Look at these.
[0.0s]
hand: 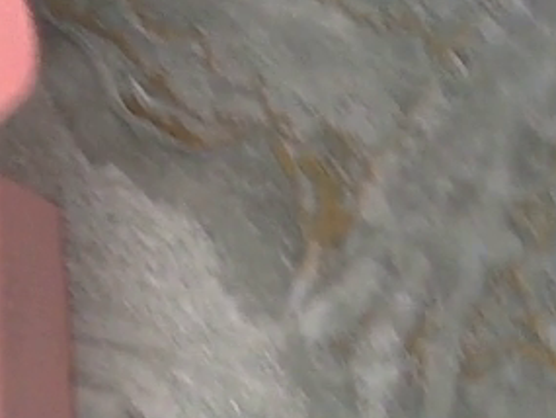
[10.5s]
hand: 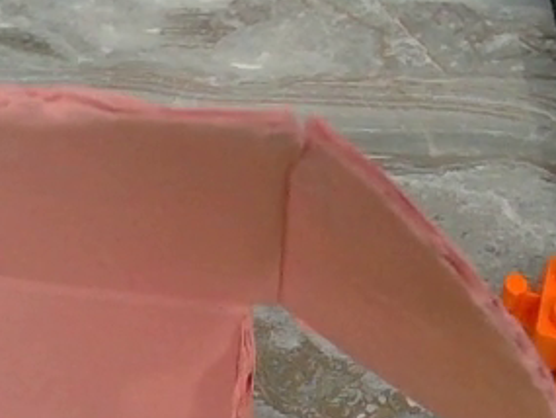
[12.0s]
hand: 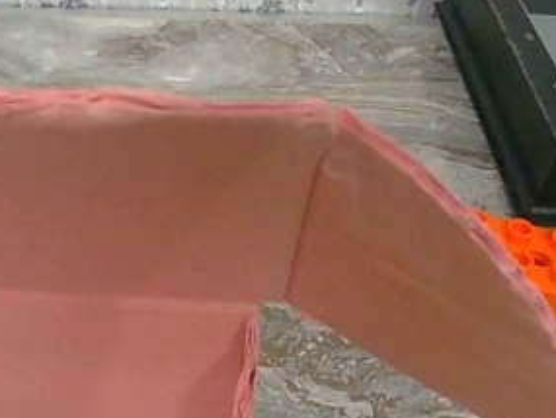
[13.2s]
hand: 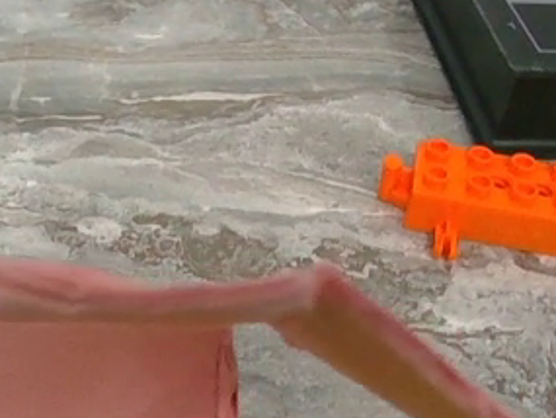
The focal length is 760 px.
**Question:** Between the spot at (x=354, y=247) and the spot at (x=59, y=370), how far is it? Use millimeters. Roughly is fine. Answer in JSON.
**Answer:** {"estimate_mm": 187}

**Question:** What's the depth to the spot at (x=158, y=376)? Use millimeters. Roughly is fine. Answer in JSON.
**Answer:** {"estimate_mm": 110}

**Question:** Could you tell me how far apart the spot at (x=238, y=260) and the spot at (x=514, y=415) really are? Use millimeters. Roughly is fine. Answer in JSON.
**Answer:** {"estimate_mm": 106}

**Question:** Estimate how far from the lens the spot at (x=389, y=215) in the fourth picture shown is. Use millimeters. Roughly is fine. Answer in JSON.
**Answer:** {"estimate_mm": 300}

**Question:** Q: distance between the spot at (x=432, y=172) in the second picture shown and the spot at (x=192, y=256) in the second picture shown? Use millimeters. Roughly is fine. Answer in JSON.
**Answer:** {"estimate_mm": 218}

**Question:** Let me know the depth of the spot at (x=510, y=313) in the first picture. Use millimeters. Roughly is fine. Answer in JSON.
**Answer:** {"estimate_mm": 182}

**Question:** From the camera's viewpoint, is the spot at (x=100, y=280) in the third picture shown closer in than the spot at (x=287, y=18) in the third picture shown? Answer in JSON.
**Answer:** {"estimate": true}

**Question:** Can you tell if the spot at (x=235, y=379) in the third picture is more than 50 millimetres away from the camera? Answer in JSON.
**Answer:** {"estimate": true}

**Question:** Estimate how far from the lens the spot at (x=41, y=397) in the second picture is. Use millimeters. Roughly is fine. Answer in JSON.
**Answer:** {"estimate_mm": 114}

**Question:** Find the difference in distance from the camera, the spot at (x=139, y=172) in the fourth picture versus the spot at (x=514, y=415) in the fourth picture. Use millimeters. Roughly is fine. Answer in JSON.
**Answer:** {"estimate_mm": 69}

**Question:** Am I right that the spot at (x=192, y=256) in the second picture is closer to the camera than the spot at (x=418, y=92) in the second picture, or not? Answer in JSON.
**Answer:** {"estimate": true}

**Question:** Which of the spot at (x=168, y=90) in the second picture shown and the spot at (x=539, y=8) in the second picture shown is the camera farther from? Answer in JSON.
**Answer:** {"estimate": "spot at (x=539, y=8) in the second picture shown"}

